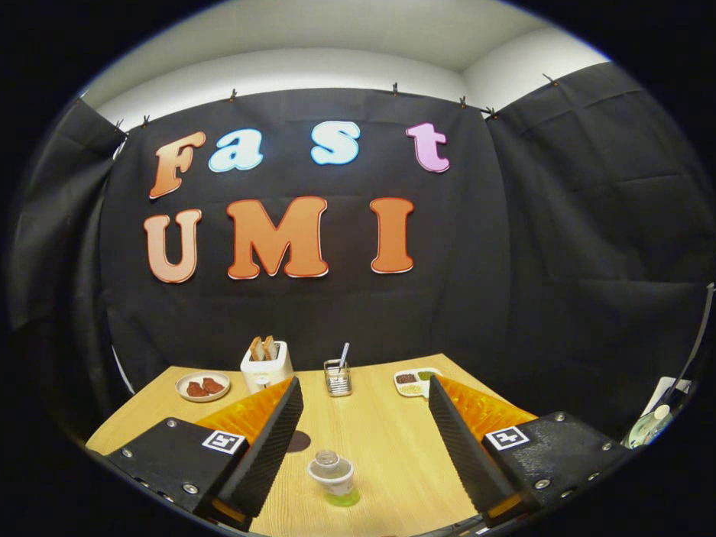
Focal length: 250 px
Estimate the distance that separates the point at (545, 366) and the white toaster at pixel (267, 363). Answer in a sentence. The straight-line distance between the point at (545, 366) and the white toaster at pixel (267, 363) is 1.009 metres.
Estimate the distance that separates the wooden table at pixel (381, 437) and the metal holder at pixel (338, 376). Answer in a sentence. The straight-line distance between the wooden table at pixel (381, 437) and the metal holder at pixel (338, 376) is 0.261 metres.
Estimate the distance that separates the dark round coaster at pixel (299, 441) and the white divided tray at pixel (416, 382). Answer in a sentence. The straight-line distance between the dark round coaster at pixel (299, 441) and the white divided tray at pixel (416, 382) is 0.391 metres.
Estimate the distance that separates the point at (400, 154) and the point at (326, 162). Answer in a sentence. The straight-line distance between the point at (400, 154) and the point at (326, 162) is 0.288 metres.
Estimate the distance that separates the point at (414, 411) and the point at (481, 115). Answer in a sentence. The straight-line distance between the point at (414, 411) and the point at (481, 115) is 1.505 metres.
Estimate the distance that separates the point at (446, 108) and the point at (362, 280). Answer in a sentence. The straight-line distance between the point at (446, 108) and the point at (362, 280) is 1.048 metres.
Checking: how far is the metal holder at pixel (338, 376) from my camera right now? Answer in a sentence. The distance between the lens and the metal holder at pixel (338, 376) is 0.657 metres.
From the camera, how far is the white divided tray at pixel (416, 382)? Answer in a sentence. The white divided tray at pixel (416, 382) appears at a camera distance of 0.649 metres.
